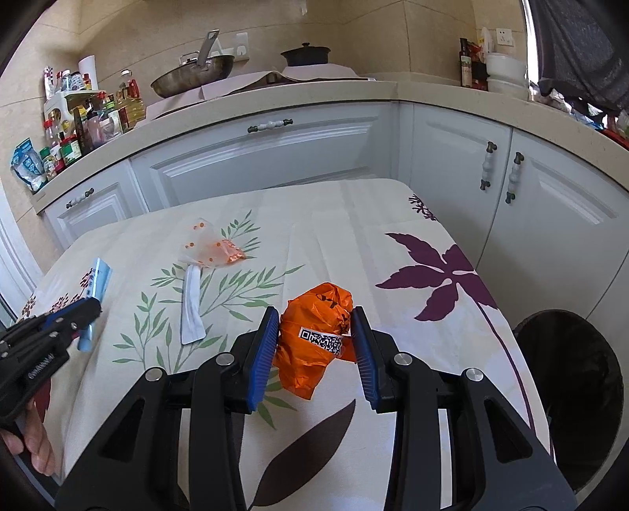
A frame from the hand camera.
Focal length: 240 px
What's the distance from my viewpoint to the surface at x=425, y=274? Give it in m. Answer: The depth is 0.207 m.
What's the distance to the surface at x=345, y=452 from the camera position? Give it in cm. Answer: Looks like 10.4 cm.
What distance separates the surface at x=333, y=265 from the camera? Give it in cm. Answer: 23.1 cm, roughly.
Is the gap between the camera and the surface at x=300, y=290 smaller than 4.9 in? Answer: nope
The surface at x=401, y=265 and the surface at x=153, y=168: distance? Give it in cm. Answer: Close to 63.4 cm.
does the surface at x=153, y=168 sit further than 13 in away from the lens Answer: yep
